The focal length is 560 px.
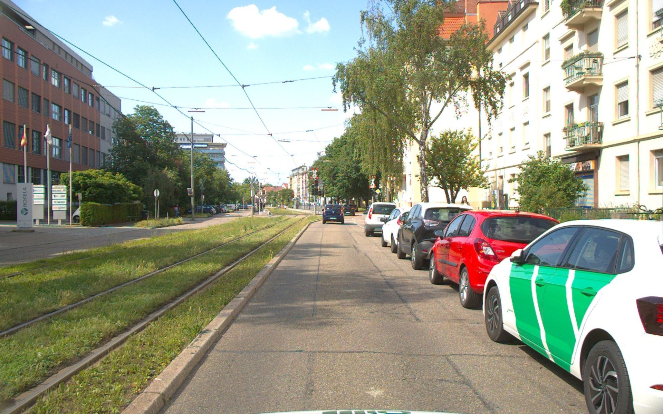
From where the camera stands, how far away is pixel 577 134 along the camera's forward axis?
29.1 metres

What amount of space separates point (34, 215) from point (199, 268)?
2621 cm

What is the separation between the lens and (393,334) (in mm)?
6468

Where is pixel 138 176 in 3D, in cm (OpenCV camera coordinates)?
(-2424, -323, 6814)

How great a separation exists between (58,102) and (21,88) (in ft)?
37.2

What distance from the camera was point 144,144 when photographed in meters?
69.3

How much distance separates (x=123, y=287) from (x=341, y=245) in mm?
11580

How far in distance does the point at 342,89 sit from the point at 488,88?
6432mm

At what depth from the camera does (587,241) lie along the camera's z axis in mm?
4613

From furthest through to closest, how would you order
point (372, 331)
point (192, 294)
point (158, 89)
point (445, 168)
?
point (445, 168), point (158, 89), point (192, 294), point (372, 331)

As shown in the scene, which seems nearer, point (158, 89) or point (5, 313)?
point (5, 313)

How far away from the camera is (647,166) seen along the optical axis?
24.0 m

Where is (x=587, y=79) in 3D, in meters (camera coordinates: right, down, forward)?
(12.47, -5.91, 27.74)

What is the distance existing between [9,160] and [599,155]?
57.5m

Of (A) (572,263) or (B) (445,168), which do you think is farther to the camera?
(B) (445,168)

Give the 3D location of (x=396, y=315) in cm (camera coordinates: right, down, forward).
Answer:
(84, 151, 785)

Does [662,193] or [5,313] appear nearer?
[5,313]

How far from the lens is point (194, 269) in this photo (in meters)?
12.4

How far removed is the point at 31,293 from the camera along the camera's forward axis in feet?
29.1

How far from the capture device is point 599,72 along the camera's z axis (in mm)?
27860

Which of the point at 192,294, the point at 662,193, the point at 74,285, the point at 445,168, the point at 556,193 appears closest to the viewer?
the point at 192,294

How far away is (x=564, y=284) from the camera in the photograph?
476 cm

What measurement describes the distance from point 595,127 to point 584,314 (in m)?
26.4
